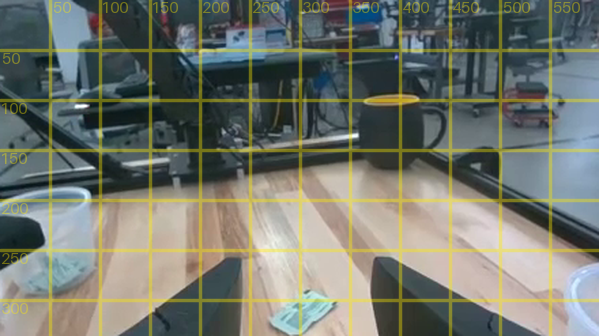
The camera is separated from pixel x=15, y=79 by 3.438 m.
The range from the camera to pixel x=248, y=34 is 1.455 m.
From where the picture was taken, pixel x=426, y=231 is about 0.531 m away.
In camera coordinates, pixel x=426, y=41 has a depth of 3.894 m.
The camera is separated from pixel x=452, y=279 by 0.433 m.
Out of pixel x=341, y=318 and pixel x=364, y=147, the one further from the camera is pixel x=364, y=147.
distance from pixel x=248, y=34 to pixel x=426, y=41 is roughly 2.803 m
